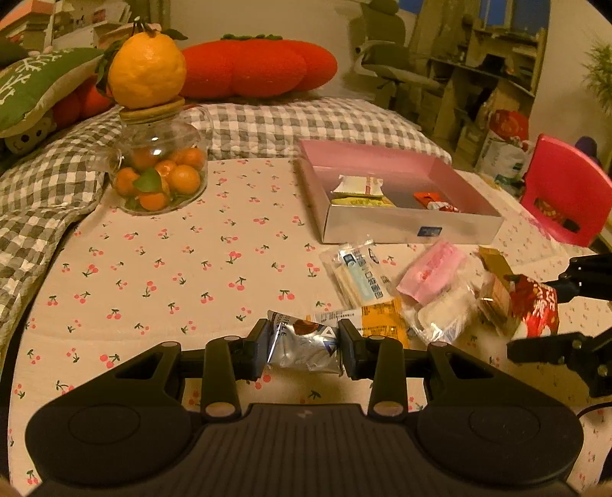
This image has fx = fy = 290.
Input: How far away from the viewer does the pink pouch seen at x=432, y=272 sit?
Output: About 24.2 cm.
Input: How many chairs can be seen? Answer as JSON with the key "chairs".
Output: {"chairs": 2}
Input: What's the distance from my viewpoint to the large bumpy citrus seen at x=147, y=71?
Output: About 21.2 cm.
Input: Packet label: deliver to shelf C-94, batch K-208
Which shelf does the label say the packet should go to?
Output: The label says it should go to shelf C-94.
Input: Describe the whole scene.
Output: A table with a cherry-print cloth holds an open box, a glass container and a scatter of wrapped packets. A black gripper in the foreground holds a silvery packet, and another black gripper reaches in from the right. Behind the table are checked fabric, a green patterned pillow and a cluttered room.
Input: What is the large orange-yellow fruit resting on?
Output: It is resting on top of a glass jar.
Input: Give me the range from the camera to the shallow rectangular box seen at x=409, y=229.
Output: About 29.7 cm.
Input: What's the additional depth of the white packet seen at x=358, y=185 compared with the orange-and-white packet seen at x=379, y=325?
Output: About 15.5 cm.
